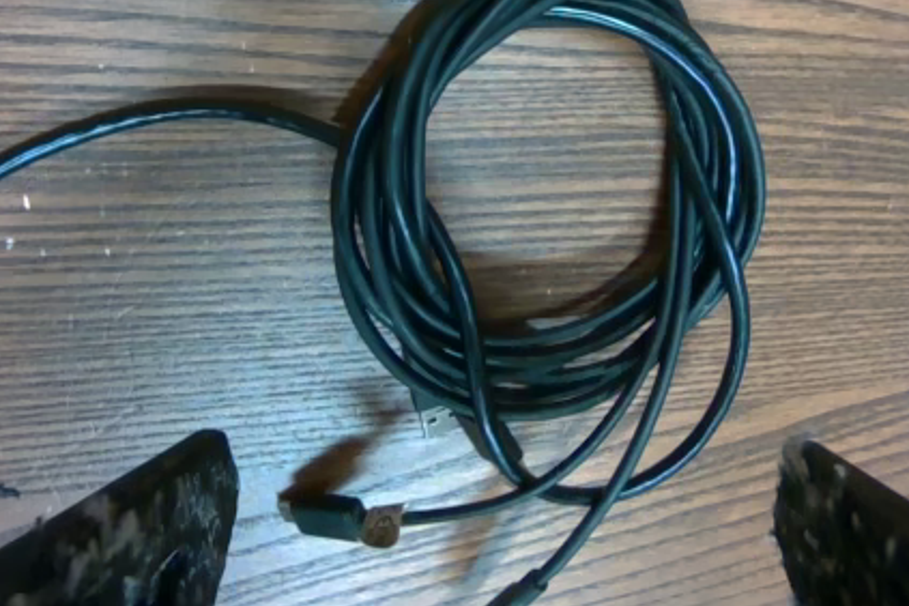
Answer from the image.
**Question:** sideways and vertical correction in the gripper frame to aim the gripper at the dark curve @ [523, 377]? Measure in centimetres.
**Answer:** right 0.3 cm / down 4.0 cm

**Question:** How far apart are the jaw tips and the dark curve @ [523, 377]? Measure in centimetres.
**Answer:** 8.2 cm

